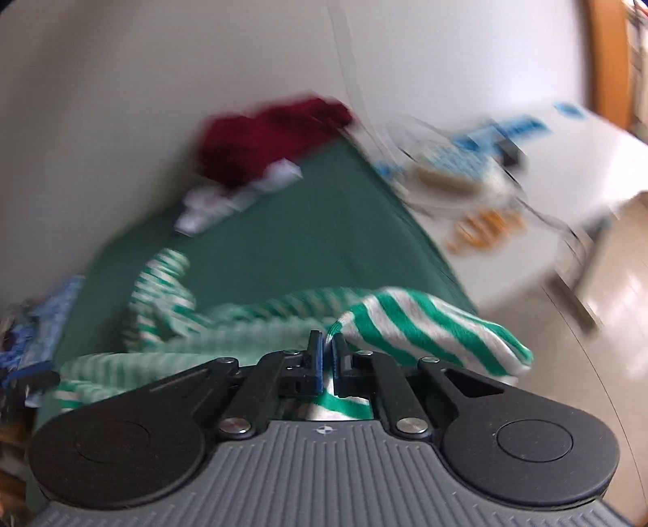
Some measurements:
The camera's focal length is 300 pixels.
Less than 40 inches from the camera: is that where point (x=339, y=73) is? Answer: Yep.
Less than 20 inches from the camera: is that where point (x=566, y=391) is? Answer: Nope.
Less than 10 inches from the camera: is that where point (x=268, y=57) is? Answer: Nope.
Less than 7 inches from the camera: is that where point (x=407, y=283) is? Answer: Nope.
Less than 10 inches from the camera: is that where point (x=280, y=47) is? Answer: Nope.
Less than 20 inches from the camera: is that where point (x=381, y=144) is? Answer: Nope.
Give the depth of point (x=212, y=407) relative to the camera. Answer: Maybe 2.7 inches.
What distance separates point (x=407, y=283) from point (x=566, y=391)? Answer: ~35.9 inches
